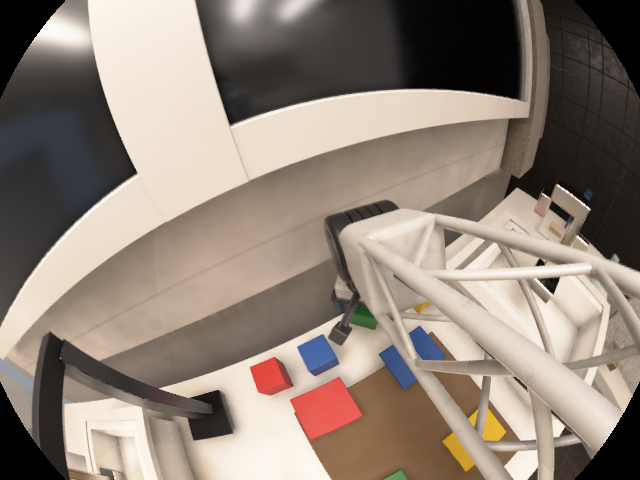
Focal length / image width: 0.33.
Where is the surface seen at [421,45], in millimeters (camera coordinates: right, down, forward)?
(145, -278, 184)

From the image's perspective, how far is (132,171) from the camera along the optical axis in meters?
0.144

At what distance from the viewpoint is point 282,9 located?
113mm

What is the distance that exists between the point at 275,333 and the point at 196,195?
762 millimetres

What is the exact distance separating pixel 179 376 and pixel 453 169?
1396mm

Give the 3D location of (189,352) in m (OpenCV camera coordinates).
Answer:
(-0.520, 0.448, 0.644)

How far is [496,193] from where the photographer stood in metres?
1.141

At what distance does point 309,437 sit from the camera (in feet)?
0.780

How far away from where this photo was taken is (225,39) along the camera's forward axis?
0.380ft

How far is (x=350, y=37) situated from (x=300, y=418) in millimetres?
543

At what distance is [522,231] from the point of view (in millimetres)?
357

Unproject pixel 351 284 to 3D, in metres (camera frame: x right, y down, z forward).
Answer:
(0.044, 0.063, 0.290)

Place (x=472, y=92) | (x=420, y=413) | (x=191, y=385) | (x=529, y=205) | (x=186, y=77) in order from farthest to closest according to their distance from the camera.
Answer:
(x=529, y=205)
(x=191, y=385)
(x=472, y=92)
(x=420, y=413)
(x=186, y=77)

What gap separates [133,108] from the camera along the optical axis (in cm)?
10.3

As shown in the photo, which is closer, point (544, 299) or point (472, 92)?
point (544, 299)

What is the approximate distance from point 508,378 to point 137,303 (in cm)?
75.3

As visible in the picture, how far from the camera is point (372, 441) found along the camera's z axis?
0.222 meters

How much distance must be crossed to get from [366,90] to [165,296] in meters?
0.473

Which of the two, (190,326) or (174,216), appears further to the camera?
(190,326)

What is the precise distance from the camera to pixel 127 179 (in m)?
0.145

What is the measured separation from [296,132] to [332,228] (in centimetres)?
11.1

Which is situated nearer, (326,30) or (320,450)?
(326,30)

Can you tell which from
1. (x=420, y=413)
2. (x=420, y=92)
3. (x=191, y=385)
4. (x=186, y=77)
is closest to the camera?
(x=186, y=77)
